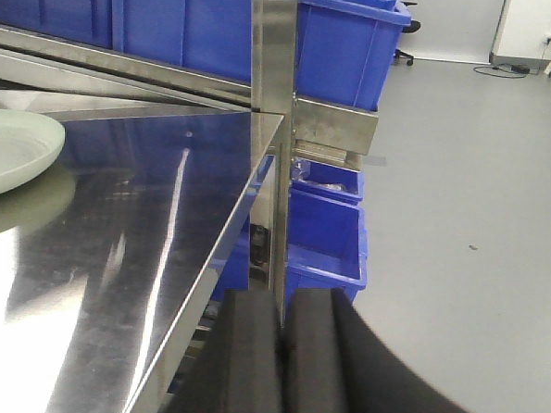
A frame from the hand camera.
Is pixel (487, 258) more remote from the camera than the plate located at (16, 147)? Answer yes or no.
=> Yes
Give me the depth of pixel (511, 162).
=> 2.52 m
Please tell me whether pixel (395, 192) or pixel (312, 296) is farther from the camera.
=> Pixel (395, 192)
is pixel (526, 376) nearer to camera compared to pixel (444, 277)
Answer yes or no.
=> Yes
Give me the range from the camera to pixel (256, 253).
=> 0.79 m
